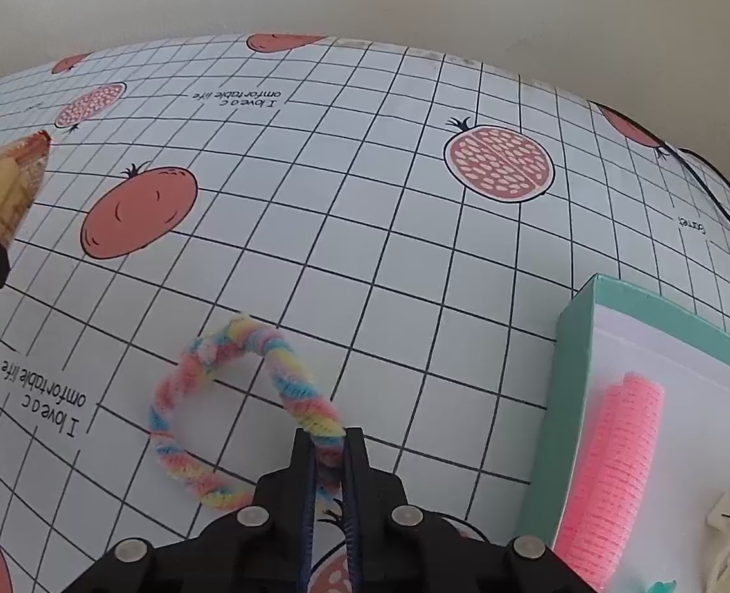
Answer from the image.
Which sits closer to the camera, point column 604, row 554 or point column 412, row 356, in this frame? Tell me briefly. Point column 604, row 554 is nearer.
Quick one: depth of point column 509, row 423? Roughly is fine. Tell me briefly. Depth: 13cm.
What's the extra depth of point column 515, row 45 beyond the teal-rimmed box near column 567, row 359? Roughly is fine. Tell me briefly. Roughly 16cm farther from the camera.
